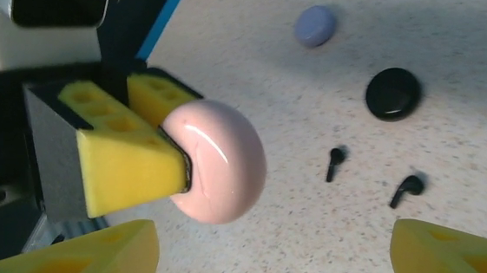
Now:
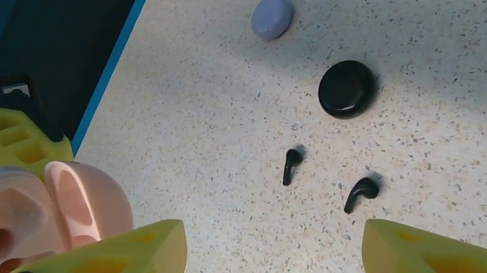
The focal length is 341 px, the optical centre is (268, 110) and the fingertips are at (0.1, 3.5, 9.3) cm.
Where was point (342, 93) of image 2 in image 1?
[389, 97]
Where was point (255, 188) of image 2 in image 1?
[295, 185]
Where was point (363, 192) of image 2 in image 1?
[408, 189]
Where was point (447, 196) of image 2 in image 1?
out of view
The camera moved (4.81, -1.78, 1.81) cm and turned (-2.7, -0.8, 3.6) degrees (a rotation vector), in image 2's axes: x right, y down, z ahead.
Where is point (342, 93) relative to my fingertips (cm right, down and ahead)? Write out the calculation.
In image 1: (389, 97)
Lens distortion: small
Corrected for the turn = (389, 97) rotated by (2.7, 0.8, -3.6) degrees = (393, 73)
Shift in x = 393 - 342 = 51 px
Pixels from centre = 393 - 268 = 125 px
Depth = (focal length * move right - pixels from centre * move ahead) / shift = (341 * 4.81 - 125 * 1.81) / 51 = (1640.21 - 226.25) / 51 = 1413.96 / 51 = 27.7 cm
Right of the camera = (x - centre x) * depth / focal length = (342 - 268) * 27.7 / 341 = 6.0 cm
Down from the camera = (y - centre y) * depth / focal length = (93 - 110) * 27.7 / 341 = -1.4 cm
From the fingertips = (right, down, depth) - fingertips = (6.0, -1.4, 27.7) - (0.1, 3.5, 9.3) = (5.9, -4.9, 18.4) cm
Would closing now pinch that exact spot? no
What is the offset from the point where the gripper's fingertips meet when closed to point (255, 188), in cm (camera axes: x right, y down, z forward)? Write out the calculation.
In image 1: (295, 185)
Lens distortion: small
Corrected for the turn = (295, 185) rotated by (2.7, 0.8, -3.6) degrees = (304, 166)
Shift in x = 304 - 255 = 49 px
Pixels from centre = 304 - 268 = 36 px
Depth = (focal length * move right - pixels from centre * move ahead) / shift = (341 * 4.81 - 36 * 1.81) / 49 = (1640.21 - 65.16) / 49 = 1575.05 / 49 = 32.1 cm
Right of the camera = (x - centre x) * depth / focal length = (255 - 268) * 32.1 / 341 = -1.2 cm
Down from the camera = (y - centre y) * depth / focal length = (188 - 110) * 32.1 / 341 = 7.3 cm
From the fingertips = (right, down, depth) - fingertips = (-1.2, 7.3, 32.1) - (0.1, 3.5, 9.3) = (-1.3, 3.8, 22.8) cm
Would closing now pinch that exact spot? no
